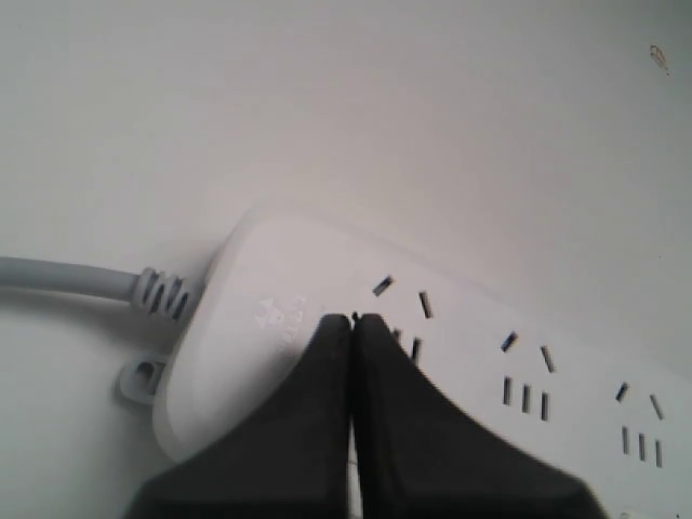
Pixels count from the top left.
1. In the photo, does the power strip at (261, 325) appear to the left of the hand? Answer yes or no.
yes
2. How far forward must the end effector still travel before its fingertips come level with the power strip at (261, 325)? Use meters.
Approximately 0.014 meters.
